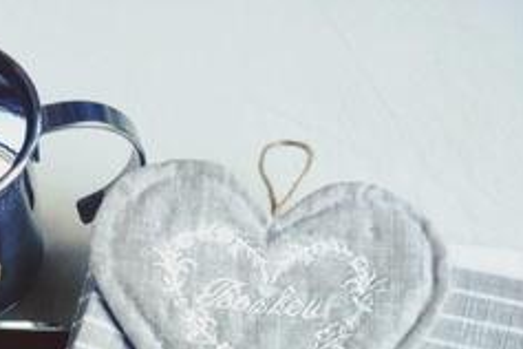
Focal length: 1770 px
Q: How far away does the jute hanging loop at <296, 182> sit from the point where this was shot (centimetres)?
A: approximately 82.1 centimetres
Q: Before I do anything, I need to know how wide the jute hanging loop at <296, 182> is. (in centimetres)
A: approximately 2.2 centimetres
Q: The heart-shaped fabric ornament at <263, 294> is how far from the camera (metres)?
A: approximately 0.756 metres
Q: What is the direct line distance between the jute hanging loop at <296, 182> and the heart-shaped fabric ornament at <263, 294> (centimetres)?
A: approximately 8.7 centimetres
